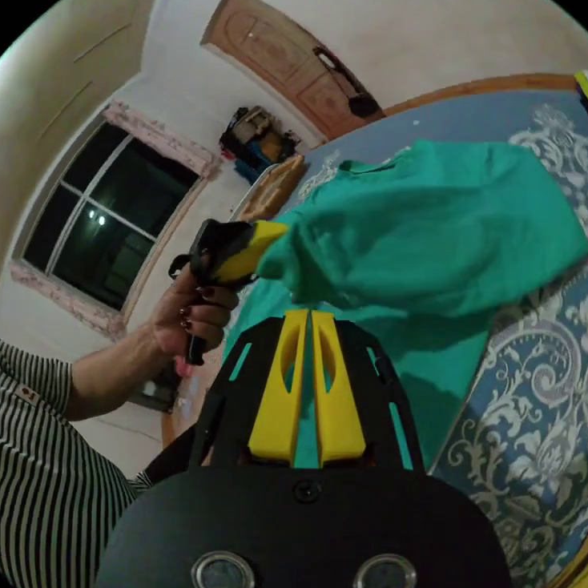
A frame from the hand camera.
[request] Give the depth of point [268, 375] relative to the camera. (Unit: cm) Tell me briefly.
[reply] Looking through the camera, point [268, 375] is about 8 centimetres away.
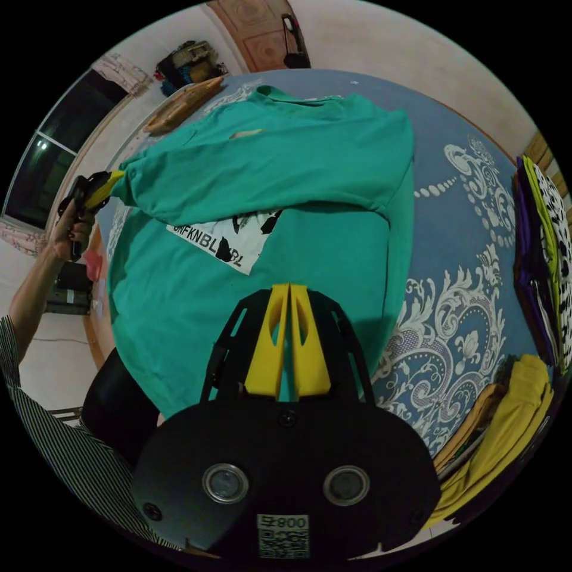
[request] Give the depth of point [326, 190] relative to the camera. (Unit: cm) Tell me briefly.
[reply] Looking through the camera, point [326, 190] is about 17 centimetres away.
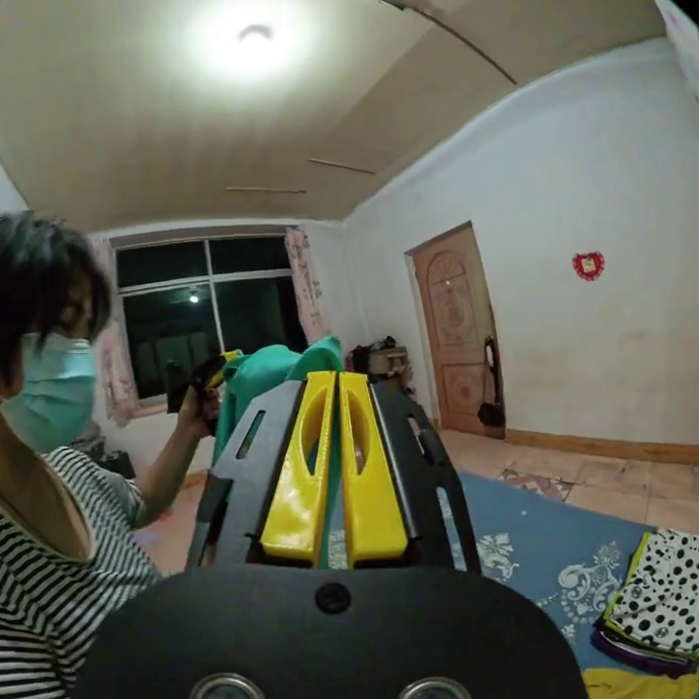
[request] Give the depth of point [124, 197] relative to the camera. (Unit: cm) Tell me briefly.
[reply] Looking through the camera, point [124, 197] is about 200 centimetres away.
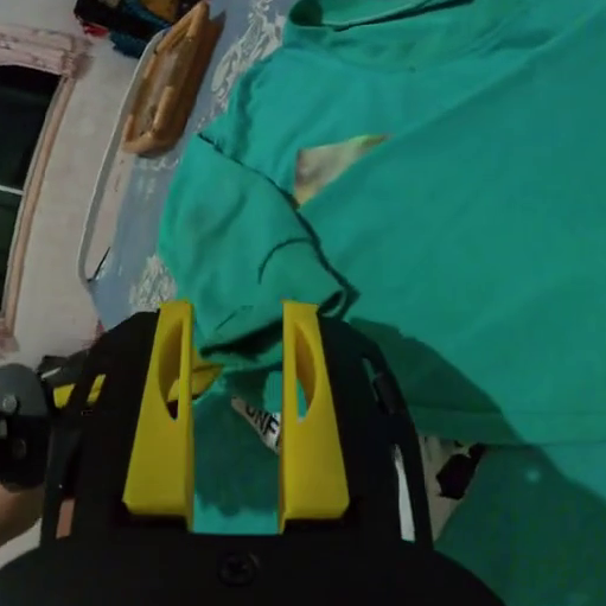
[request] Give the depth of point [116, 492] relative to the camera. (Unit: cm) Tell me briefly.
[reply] Looking through the camera, point [116, 492] is about 5 centimetres away.
